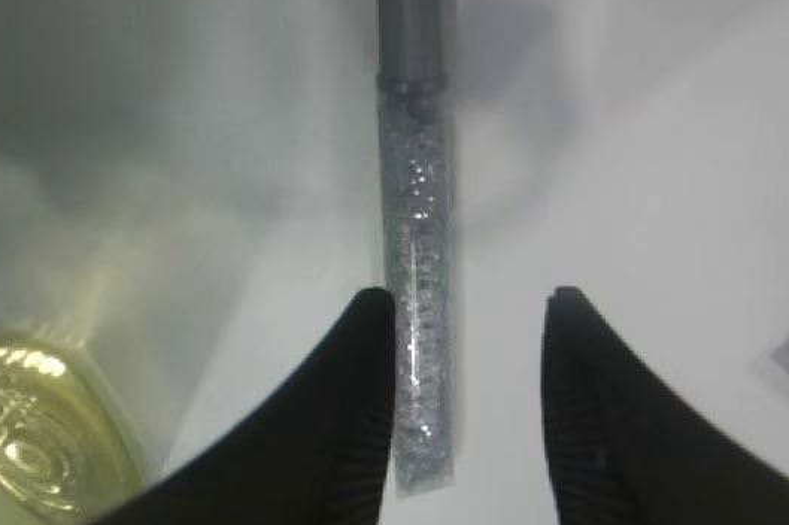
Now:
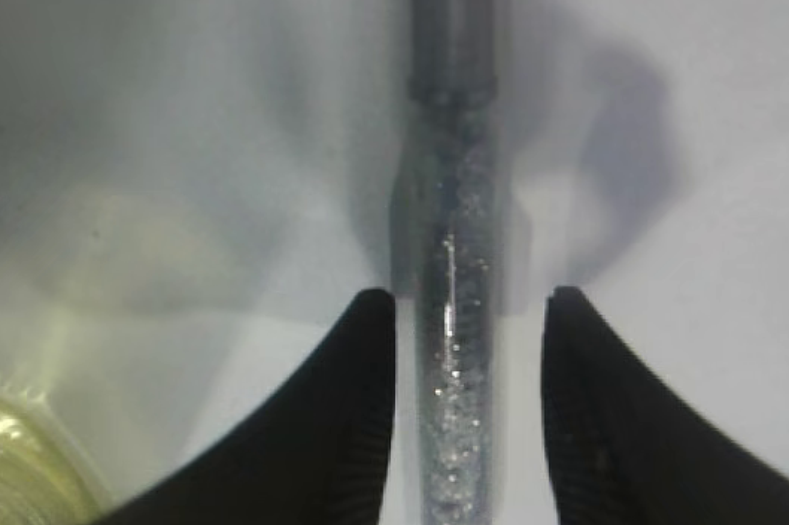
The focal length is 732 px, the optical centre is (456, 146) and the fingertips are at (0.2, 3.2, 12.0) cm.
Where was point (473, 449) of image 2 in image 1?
[434, 380]
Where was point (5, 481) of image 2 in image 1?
[49, 414]
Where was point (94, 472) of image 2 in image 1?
[121, 410]
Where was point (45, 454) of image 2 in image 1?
[81, 392]
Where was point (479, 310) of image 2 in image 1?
[438, 262]
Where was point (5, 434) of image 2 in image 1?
[48, 374]
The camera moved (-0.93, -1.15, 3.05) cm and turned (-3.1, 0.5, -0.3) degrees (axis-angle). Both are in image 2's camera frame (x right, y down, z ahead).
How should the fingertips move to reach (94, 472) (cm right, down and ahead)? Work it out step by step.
Same point in image 1: (121, 410)
Lens distortion: small
Corrected for the turn = (121, 410) rotated by (3.1, -0.5, 0.3) degrees = (118, 365)
Parallax in y = 365 − 472 = -107 px
Pixels from centre = 365 − 146 = 219 px
Depth = (focal length × move down − pixels from centre × move ahead) ÷ parallax = (732 × (-1.15) − 219 × 3.05) ÷ (-107) = (-841.8 − 667.95) ÷ (-107) = -1509.75 ÷ (-107) = 14.1 cm
Right of the camera = (x − centre x) × depth ÷ focal length = (94 − 456) × 14.1 ÷ 732 = -7.0 cm
Down from the camera = (y − centre y) × depth ÷ focal length = (472 − 146) × 14.1 ÷ 732 = 6.3 cm
Offset = (right, down, depth) − fingertips = (-7.0, 6.3, 14.1) − (0.2, 3.2, 12.0) = (-7.2, 3.1, 2.1) cm
Would closing now pinch that exact spot? no
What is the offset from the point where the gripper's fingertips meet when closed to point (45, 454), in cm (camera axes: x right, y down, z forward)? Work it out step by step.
Same point in image 1: (81, 392)
Lens distortion: small
Corrected for the turn = (81, 392) rotated by (3.1, -0.5, 0.3) degrees = (78, 348)
Parallax in y = 348 − 454 = -106 px
Pixels from centre = 348 − 146 = 202 px
Depth = (focal length × move down − pixels from centre × move ahead) ÷ parallax = (732 × (-1.15) − 202 × 3.05) ÷ (-106) = (-841.8 − 616.1) ÷ (-106) = -1457.9 ÷ (-106) = 13.8 cm
Right of the camera = (x − centre x) × depth ÷ focal length = (45 − 456) × 13.8 ÷ 732 = -7.7 cm
Down from the camera = (y − centre y) × depth ÷ focal length = (454 − 146) × 13.8 ÷ 732 = 5.8 cm
Offset = (right, down, depth) − fingertips = (-7.7, 5.8, 13.8) − (0.2, 3.2, 12.0) = (-7.9, 2.6, 1.8) cm
Would closing now pinch that exact spot? no
